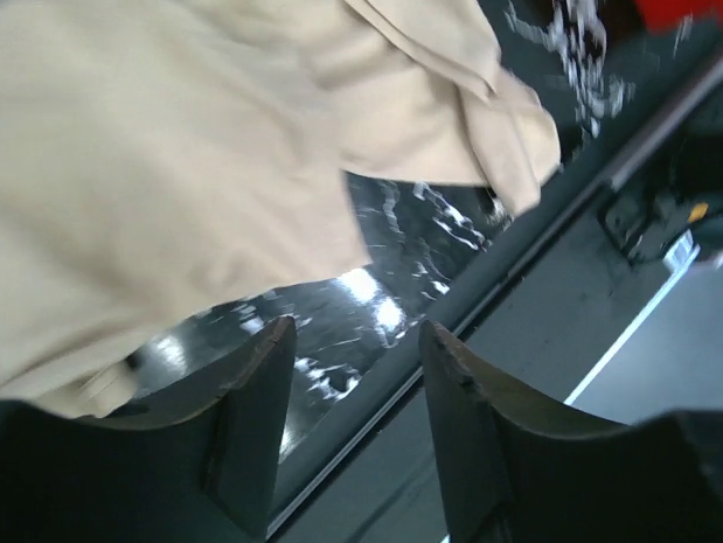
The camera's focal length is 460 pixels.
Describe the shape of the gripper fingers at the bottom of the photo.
Tapered, with narrow tips
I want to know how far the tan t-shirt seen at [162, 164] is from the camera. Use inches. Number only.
10.1
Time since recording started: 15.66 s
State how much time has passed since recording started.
15.66 seconds have passed since recording started.
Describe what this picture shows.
A gripper's two dark fingers are held open above a crumpled beige cloth on a shiny black surface with white marble-like veins, with a red object at the top right corner.
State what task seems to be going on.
The gripper seems to be handling or folding a piece of fabric.
